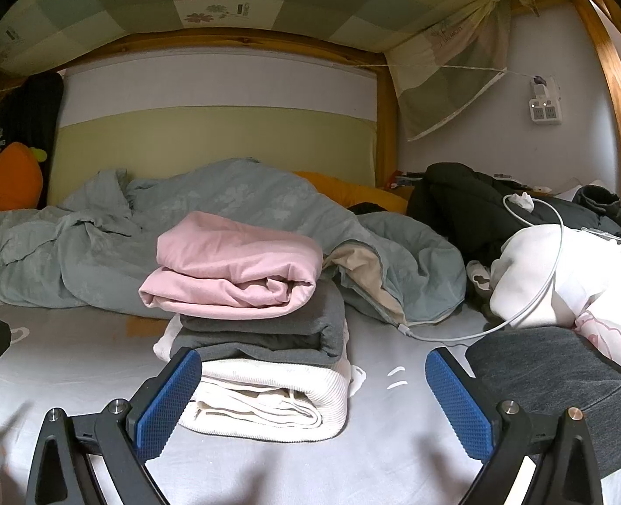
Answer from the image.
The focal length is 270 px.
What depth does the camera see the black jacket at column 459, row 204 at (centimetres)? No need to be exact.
45
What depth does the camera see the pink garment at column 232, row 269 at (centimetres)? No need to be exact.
19
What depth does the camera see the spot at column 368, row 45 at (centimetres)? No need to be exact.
88
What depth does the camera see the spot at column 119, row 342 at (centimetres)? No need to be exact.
28
